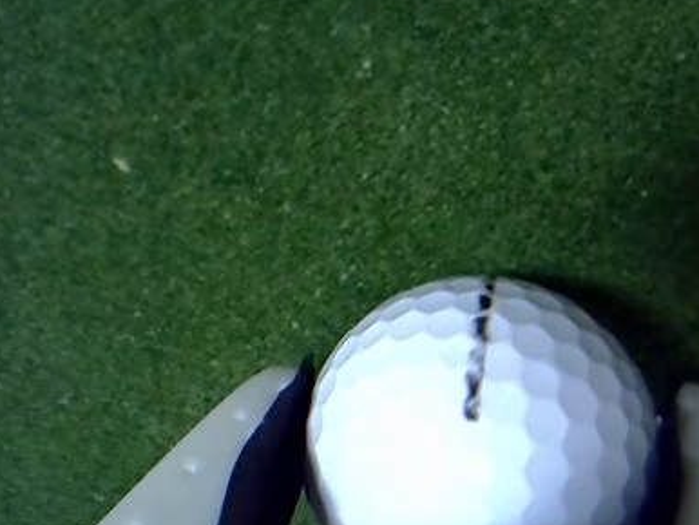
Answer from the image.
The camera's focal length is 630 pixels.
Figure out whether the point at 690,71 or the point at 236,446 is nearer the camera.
The point at 236,446.
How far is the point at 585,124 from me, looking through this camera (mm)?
Around 111 millimetres.
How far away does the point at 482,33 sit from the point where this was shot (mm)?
Around 105 millimetres.
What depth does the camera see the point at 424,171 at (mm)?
Around 111 millimetres.
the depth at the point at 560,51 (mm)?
Around 107 millimetres.
